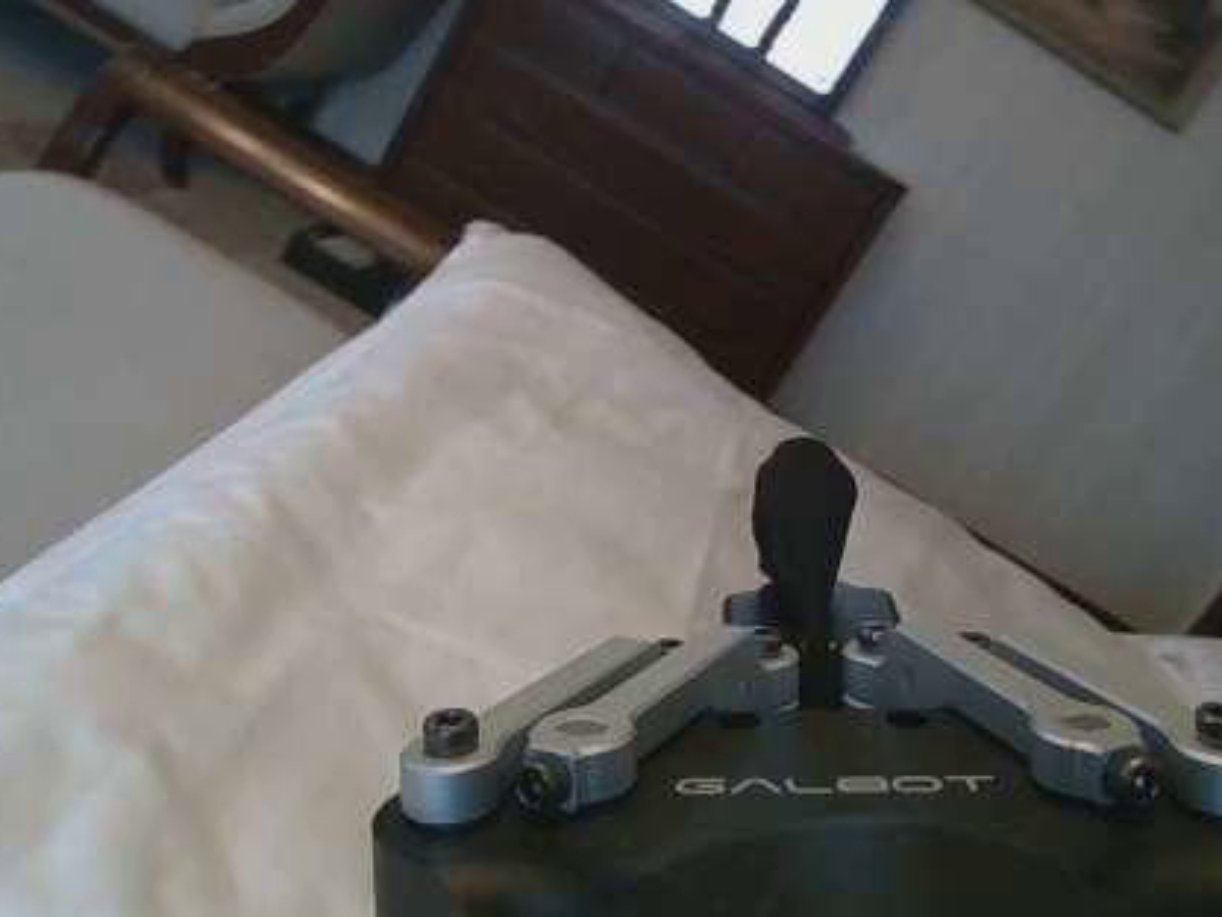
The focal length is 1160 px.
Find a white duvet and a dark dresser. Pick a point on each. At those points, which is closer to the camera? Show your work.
White duvet: pixel (80, 812), depth ≈ 42.6 cm
Dark dresser: pixel (571, 116), depth ≈ 284.3 cm
Compare the depths: 42.6 < 284.3
Answer: white duvet
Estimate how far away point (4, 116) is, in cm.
243.5
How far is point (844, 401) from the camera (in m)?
3.466
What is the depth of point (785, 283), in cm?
292.1
